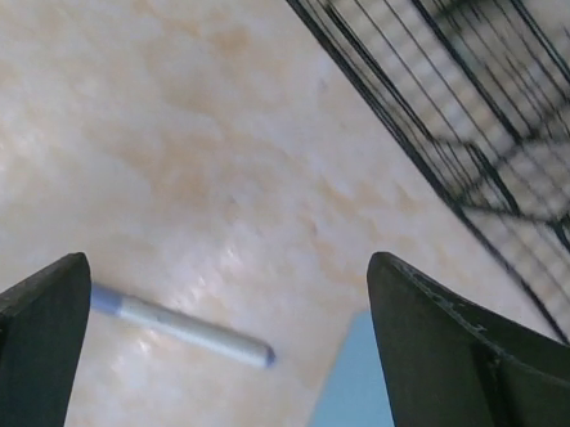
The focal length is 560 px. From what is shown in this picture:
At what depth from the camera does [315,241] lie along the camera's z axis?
32.7 centimetres

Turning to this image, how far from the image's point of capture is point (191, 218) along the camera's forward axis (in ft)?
1.012

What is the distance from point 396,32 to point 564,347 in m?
0.265

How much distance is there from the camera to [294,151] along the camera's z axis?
31.8cm

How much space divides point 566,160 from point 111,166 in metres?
0.276

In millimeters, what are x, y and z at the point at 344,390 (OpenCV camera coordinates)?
(35, 105, 342)

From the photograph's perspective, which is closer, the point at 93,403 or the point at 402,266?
the point at 402,266

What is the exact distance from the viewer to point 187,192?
30.6 cm

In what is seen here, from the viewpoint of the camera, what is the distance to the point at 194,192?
0.307 meters

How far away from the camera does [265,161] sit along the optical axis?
0.315 metres

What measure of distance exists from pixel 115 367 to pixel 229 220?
10.4 cm

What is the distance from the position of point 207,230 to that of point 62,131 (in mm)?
95

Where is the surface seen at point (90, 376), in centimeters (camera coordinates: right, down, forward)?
(-10.8, 9.0, 30.5)

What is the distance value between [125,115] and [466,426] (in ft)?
0.816

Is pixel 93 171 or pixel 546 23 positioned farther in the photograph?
pixel 93 171

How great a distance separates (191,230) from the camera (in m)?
0.309

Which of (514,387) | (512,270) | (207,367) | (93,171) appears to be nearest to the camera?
(514,387)

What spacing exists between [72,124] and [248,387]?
17.9 centimetres

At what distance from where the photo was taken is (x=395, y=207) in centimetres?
33.6

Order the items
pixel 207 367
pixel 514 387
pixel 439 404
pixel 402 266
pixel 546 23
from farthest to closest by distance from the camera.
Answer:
pixel 207 367 → pixel 546 23 → pixel 402 266 → pixel 439 404 → pixel 514 387

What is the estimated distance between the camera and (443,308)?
10.5cm

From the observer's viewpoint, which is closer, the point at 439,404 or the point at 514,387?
the point at 514,387

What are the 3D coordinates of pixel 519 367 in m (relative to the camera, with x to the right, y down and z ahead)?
(0.031, 0.021, 0.078)
